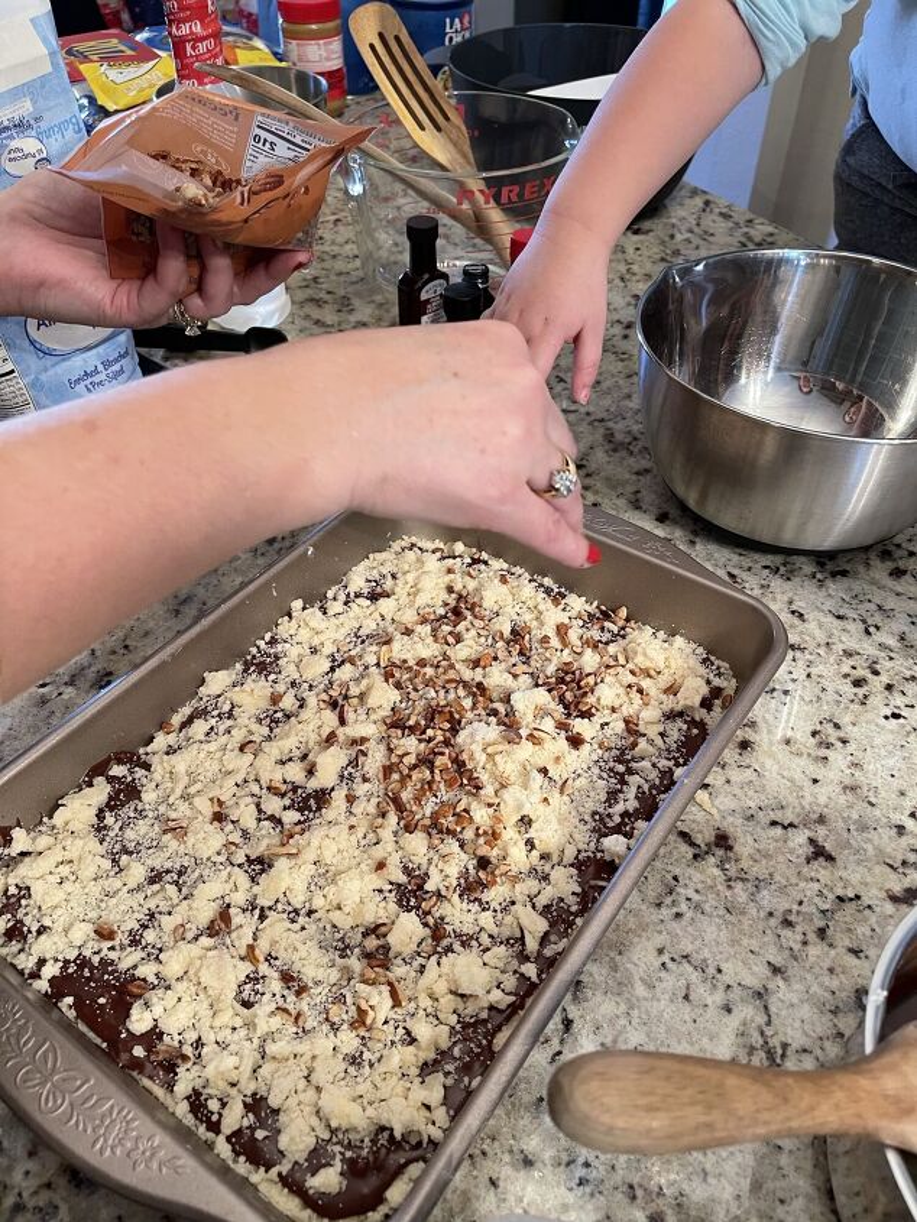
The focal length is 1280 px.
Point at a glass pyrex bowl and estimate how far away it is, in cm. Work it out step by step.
Location: (495, 188)
Edges: (356, 223), (576, 127)
Apparent size = √((576 − 356)² + (223 − 127)²) = 240 px
Actual size ≈ 19.6 cm
Depth = focal length × actual size ÷ apparent size = 1280 × 19.6 ÷ 240 = 104.5 cm
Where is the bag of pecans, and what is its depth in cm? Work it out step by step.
Location: (209, 178)
Edges: (58, 172), (368, 135)
Apparent size = √((368 − 58)² + (172 − 135)²) = 312 px
Actual size ≈ 17.7 cm
Depth = focal length × actual size ÷ apparent size = 1280 × 17.7 ÷ 312 = 72.6 cm
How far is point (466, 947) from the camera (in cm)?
66.3
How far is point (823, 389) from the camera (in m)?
0.903
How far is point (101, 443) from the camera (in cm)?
55.7
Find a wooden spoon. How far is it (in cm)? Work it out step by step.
Location: (366, 151)
Edges: (210, 64), (502, 243)
Apparent size = √((502 − 210)² + (243 − 64)²) = 342 px
Actual size ≈ 25.2 cm
Depth = focal length × actual size ÷ apparent size = 1280 × 25.2 ÷ 342 = 94.3 cm
